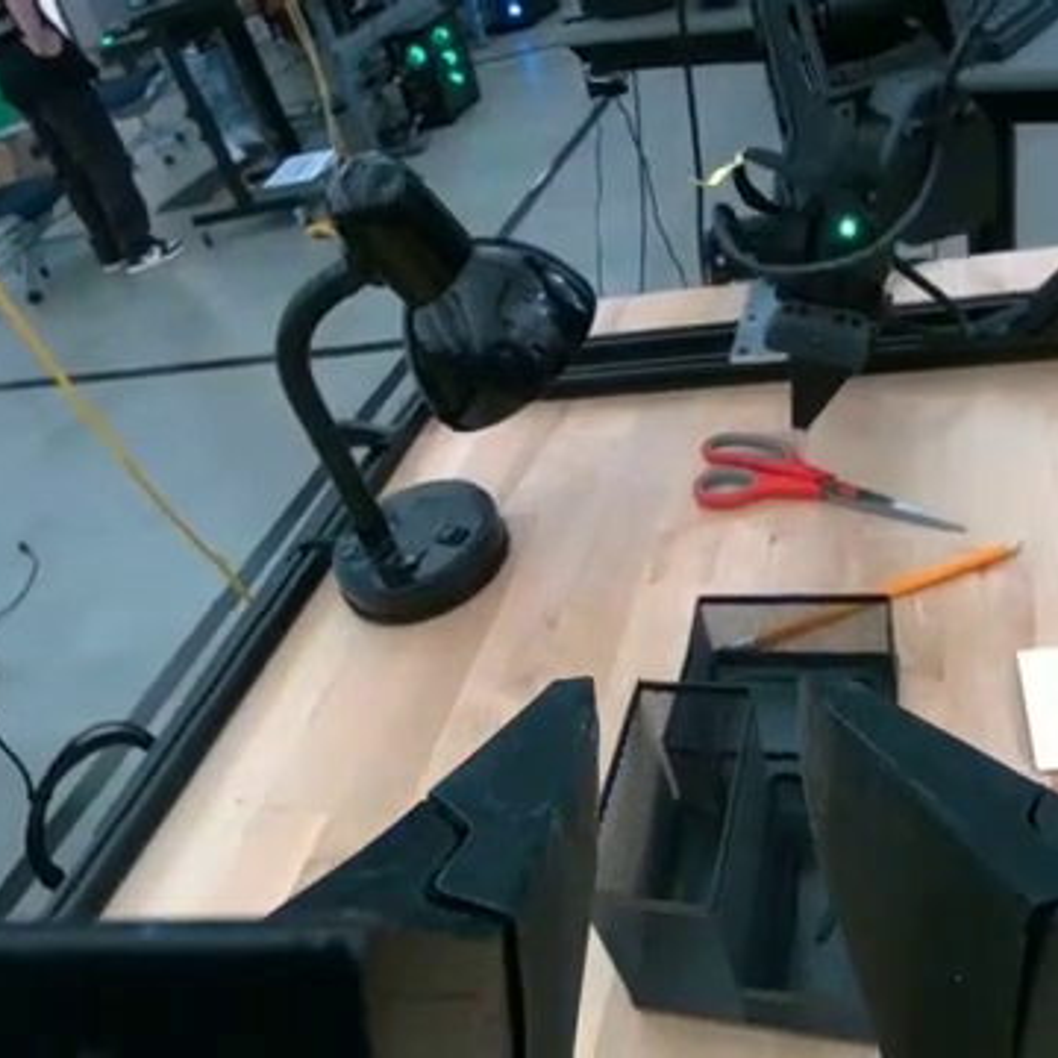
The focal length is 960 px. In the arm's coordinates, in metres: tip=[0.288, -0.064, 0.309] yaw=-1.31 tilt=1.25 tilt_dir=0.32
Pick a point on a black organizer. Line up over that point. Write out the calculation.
Black organizer: pixel (721, 941)
Where the gripper would land: below the image
Offset right in the image ≈ -0.018 m
Offset up in the image ≈ 0.112 m
Image right, in the arm's axes = (cos(yaw), sin(yaw)) = (cos(-1.31), sin(-1.31)) = (0.258, -0.966)
Image up, in the arm's axes = (-sin(yaw), cos(yaw)) = (0.966, 0.258)
Move = offset right × image right + offset up × image up = -0.018 × (0.258, -0.966) + 0.112 × (0.966, 0.258) = (0.104, 0.046) m
Goal = tip + move = (0.288, -0.064) + (0.104, 0.046) = (0.392, -0.018) m
Distance to move = √(0.104² + 0.046²) = 0.114 m
Lined up before the move (within 0.02 m)? 0.114 ≥ 0.02, so no
